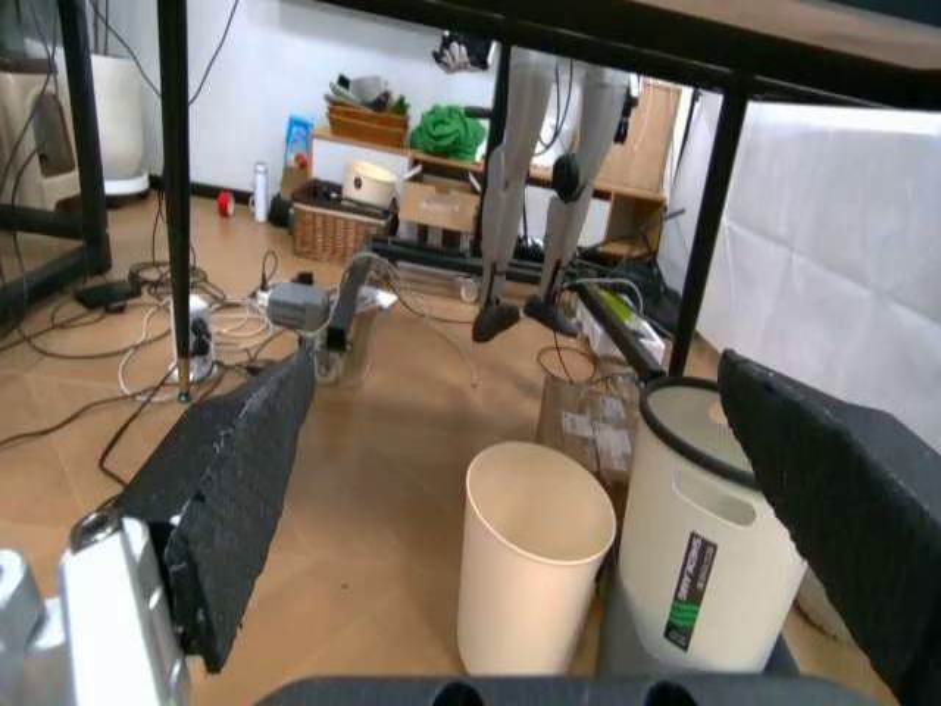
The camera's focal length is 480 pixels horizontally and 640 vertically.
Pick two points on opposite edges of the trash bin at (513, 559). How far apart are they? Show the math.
Actual size ≈ 20.0 cm
Opposite edges: (461, 556), (599, 565)
Size in the image = √((599 - 461)² + (565 - 556)²) = 138 px
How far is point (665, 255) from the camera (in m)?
2.446
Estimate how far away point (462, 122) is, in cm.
236.6
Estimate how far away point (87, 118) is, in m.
1.509
